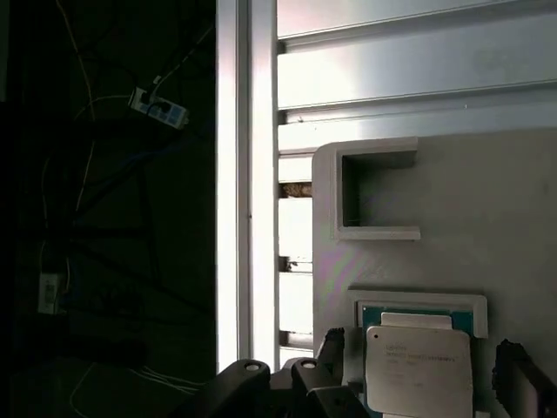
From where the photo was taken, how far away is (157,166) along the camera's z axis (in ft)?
3.38

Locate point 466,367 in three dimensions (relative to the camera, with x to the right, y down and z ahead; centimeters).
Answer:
(7.2, 5.8, 13.0)

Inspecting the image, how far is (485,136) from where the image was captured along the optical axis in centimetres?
13.7

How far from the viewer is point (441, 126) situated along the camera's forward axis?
145 millimetres

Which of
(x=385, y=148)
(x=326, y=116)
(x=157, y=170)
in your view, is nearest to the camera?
(x=385, y=148)

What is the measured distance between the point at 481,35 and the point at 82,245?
4.115ft

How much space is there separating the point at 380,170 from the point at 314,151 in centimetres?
3.4

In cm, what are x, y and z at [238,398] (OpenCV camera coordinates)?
(-1.1, 5.5, 10.4)

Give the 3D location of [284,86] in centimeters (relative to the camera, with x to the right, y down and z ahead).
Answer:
(0.4, -6.3, 16.8)

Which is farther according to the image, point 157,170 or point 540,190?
point 157,170

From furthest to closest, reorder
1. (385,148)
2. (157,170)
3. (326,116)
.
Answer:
(157,170), (326,116), (385,148)

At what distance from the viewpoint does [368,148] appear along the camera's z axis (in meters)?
0.13

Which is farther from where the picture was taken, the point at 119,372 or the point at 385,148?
the point at 119,372

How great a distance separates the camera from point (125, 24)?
3.534 feet

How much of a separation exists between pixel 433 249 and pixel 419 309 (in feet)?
0.08

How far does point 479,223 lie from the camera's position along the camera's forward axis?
0.436ft

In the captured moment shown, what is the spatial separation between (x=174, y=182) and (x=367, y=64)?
0.92 metres

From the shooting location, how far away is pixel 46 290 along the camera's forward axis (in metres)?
1.20

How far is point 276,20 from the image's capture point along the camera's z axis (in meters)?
0.17

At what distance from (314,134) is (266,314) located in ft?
0.29

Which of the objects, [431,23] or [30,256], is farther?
[30,256]

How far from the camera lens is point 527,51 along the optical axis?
0.14 metres

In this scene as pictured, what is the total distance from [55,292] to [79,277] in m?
0.13
